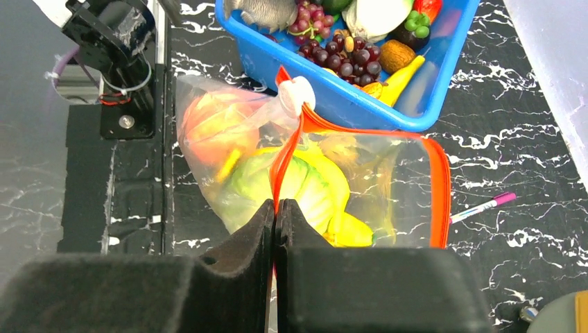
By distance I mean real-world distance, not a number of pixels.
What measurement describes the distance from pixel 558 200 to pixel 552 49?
1.025 ft

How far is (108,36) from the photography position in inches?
12.42

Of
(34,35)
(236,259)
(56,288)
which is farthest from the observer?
(34,35)

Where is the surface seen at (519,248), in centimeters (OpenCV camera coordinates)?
(35.5, 12.5, 47.0)

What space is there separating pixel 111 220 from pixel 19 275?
1.330 feet

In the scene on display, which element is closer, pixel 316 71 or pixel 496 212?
pixel 316 71

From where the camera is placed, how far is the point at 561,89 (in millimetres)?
583

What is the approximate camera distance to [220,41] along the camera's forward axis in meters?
0.495

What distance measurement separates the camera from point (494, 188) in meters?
0.498

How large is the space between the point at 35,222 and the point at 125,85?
20.3 cm

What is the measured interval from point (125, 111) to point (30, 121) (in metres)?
0.121

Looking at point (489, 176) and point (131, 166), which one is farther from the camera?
point (489, 176)

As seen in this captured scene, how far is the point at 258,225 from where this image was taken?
0.348 feet

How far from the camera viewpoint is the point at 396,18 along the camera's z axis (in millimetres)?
478

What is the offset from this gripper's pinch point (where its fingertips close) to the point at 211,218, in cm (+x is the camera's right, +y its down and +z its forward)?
(-10.3, 4.8, 25.3)

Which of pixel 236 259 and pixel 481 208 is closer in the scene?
pixel 236 259

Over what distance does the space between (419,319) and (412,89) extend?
48.7 cm

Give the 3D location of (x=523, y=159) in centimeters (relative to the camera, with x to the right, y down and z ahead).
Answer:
(40.9, -1.9, 53.0)

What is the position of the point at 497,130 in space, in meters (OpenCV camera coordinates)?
(0.369, -0.072, 0.541)

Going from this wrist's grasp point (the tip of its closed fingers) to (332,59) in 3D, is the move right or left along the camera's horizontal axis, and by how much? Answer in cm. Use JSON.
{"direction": "right", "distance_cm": 6.5}

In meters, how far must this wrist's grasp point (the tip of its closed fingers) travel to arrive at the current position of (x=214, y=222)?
0.275

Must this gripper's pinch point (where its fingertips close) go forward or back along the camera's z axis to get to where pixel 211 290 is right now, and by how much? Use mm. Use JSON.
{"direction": "back", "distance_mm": 104}

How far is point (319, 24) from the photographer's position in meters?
0.488

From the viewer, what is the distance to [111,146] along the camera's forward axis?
0.409 metres

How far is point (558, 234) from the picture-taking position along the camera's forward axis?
1.613ft

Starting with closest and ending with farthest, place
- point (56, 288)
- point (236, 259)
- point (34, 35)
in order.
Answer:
point (56, 288) < point (236, 259) < point (34, 35)

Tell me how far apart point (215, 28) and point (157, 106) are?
0.565ft
